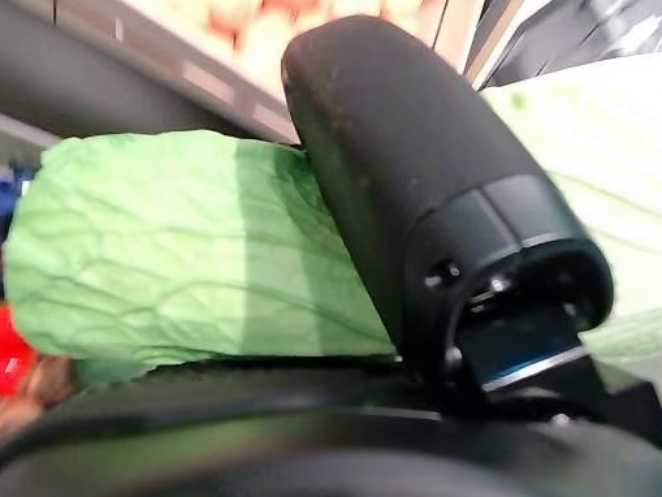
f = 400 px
Q1. Checking: how far is pixel 171,57 from my camera right now?
1) 57.3cm
2) 38.0cm
3) 25.2cm
A1. 2) 38.0cm

Q2. Checking: how far is pixel 202,171 from my camera right now?
1) 9.5cm
2) 6.3cm
A2. 1) 9.5cm

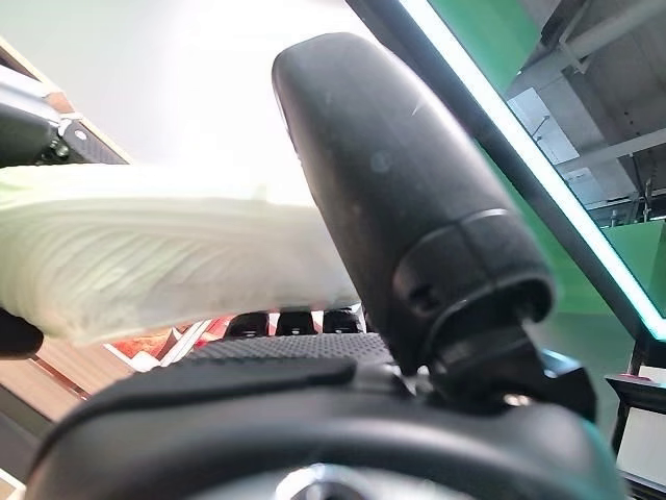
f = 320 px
Q3. Checking: how far is pixel 464,216 from my camera right now?
1) 3.1cm
2) 1.8cm
3) 1.1cm
4) 5.3cm
A3. 4) 5.3cm

Q4. Checking: how far is pixel 305,442 from my camera right now?
1) 5.0cm
2) 2.7cm
A4. 1) 5.0cm

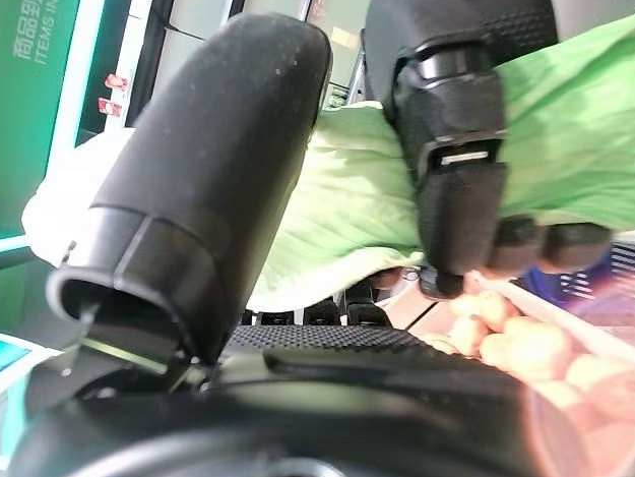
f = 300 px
Q5. Checking: how far is pixel 416,301 from my camera right now?
1) 148.3cm
2) 705.4cm
3) 323.5cm
4) 68.0cm
A5. 4) 68.0cm

Q6. Checking: how far is pixel 534,376 from my camera right now?
1) 26.4cm
2) 63.5cm
3) 40.9cm
4) 17.0cm
A6. 3) 40.9cm

